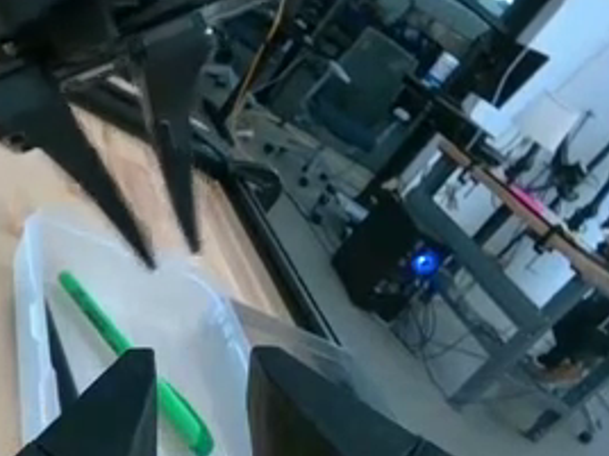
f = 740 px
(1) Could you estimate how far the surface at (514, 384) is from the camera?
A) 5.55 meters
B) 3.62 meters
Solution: B
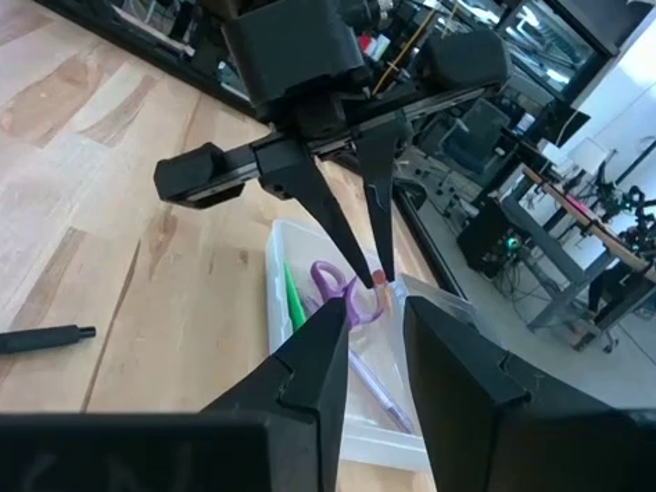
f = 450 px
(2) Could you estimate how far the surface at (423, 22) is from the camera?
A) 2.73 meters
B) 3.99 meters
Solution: B
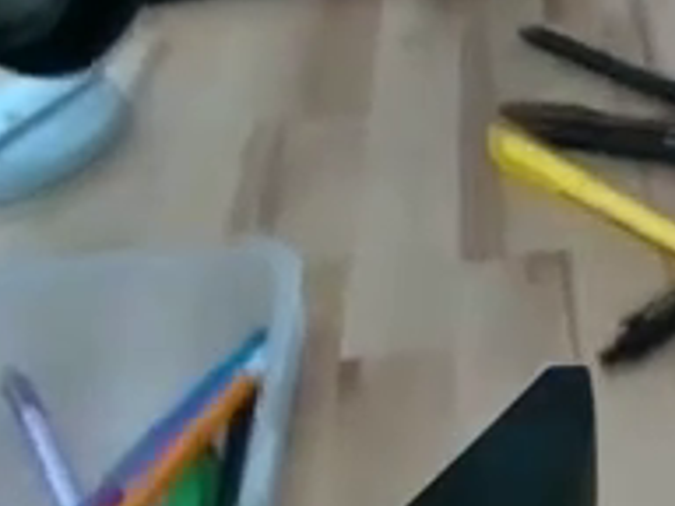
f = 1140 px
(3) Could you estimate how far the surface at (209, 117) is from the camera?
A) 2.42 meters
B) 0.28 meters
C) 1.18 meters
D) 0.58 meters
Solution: D
